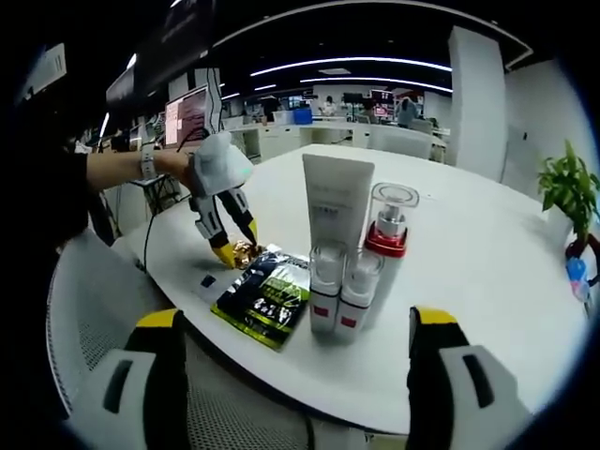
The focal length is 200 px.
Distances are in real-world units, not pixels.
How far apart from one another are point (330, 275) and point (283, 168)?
0.680 m

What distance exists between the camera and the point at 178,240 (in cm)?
38.8

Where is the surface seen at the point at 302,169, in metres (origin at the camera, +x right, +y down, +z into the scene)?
(0.017, -0.213, 0.740)

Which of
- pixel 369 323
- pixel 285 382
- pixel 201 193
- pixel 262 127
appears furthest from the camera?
pixel 262 127

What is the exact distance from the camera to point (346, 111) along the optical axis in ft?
14.629

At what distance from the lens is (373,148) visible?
1184mm

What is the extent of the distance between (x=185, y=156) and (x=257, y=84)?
240.44 inches

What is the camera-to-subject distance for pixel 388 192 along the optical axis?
0.140 meters

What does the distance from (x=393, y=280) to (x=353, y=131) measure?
2471 millimetres

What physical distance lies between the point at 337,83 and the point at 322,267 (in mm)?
5921

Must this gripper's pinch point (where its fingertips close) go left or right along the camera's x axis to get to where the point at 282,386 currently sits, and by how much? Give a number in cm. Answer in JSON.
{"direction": "left", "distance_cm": 2.7}

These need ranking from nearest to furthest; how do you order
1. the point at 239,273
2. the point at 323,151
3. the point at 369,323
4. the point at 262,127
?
the point at 369,323 → the point at 239,273 → the point at 323,151 → the point at 262,127

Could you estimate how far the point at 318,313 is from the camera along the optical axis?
0.602 feet

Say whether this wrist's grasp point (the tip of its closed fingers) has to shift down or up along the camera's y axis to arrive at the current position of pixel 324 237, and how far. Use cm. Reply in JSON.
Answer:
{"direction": "up", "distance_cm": 4.4}

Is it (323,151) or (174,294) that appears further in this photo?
(323,151)

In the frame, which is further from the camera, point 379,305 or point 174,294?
point 174,294

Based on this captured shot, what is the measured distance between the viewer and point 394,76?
3542 millimetres

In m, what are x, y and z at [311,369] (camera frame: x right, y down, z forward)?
(0.015, 0.154, 0.168)

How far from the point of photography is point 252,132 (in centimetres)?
338.5

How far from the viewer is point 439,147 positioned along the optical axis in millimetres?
1891

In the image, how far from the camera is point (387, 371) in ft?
0.500

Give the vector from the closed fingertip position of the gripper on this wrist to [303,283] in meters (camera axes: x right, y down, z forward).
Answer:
(-0.004, 0.029, 0.146)

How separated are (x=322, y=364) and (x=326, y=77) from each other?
6.061 meters

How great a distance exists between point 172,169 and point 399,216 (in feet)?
0.913

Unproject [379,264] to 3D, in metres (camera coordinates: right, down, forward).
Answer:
(0.061, 0.030, 0.138)

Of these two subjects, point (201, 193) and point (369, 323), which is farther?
point (201, 193)

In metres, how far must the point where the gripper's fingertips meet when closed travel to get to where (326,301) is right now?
0.045
